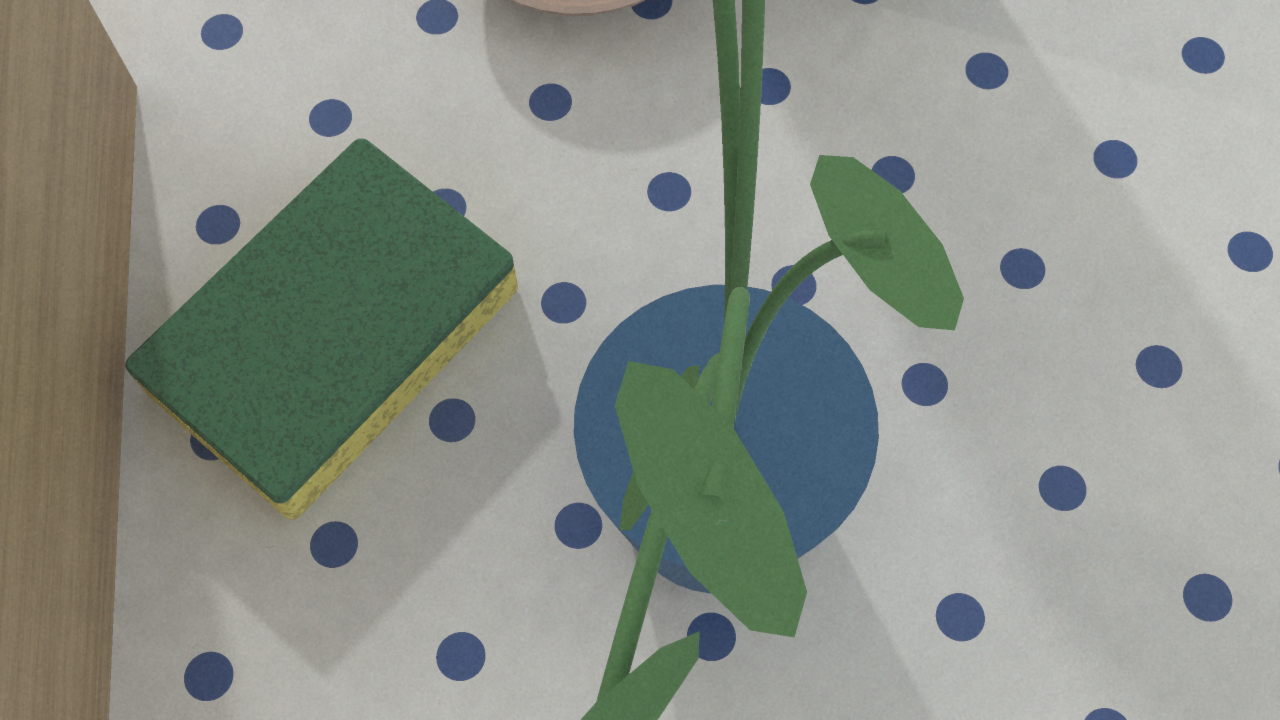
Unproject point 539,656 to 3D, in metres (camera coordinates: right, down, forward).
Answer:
(-0.031, 0.092, 0.507)

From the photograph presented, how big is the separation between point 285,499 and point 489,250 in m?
0.103

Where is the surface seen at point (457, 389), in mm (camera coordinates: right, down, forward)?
(-60, 10, 540)

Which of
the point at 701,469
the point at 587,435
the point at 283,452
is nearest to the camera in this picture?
the point at 701,469

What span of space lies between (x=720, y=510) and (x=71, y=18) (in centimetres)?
34.8

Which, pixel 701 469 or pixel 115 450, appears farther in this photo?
pixel 115 450

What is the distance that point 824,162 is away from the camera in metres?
0.351

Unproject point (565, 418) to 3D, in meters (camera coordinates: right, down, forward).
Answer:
(-0.024, 0.019, 0.536)

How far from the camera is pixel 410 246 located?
0.532 m

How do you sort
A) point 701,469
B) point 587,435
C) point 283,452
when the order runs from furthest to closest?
point 283,452 > point 587,435 > point 701,469

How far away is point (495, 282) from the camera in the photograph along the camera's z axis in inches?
20.84

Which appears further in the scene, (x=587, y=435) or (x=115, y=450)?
(x=115, y=450)

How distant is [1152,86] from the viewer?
0.581 metres

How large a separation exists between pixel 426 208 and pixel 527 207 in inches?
1.65

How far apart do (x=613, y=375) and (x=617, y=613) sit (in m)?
0.092

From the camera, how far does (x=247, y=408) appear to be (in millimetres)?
512

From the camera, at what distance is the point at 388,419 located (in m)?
0.531

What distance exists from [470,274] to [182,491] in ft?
0.382

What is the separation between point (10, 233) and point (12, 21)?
6.3cm

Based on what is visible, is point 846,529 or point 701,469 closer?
point 701,469

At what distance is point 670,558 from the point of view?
440mm

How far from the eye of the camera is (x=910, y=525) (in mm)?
522

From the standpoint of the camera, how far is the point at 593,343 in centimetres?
54.6
